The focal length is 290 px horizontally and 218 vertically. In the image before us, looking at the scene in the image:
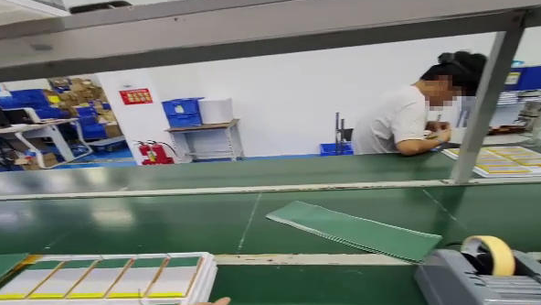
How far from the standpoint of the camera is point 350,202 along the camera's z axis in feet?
3.237

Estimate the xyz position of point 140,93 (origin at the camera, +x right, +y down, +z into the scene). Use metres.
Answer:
(-1.424, -0.789, 3.466)

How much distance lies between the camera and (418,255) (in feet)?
1.774

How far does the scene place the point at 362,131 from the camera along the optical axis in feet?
5.251

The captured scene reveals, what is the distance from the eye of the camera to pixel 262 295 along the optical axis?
0.442 meters

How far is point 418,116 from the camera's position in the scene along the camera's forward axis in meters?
1.376

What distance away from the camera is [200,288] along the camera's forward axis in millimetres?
433

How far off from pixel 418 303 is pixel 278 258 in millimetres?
275

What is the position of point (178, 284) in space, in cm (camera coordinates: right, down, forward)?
(-16.1, 29.6, 43.1)

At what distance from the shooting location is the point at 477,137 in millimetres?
881

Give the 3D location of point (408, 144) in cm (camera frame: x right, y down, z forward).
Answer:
(59.4, -3.1, 129.9)

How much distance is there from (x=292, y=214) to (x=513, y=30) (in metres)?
0.731

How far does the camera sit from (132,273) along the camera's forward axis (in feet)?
1.532

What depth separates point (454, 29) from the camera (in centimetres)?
69.3
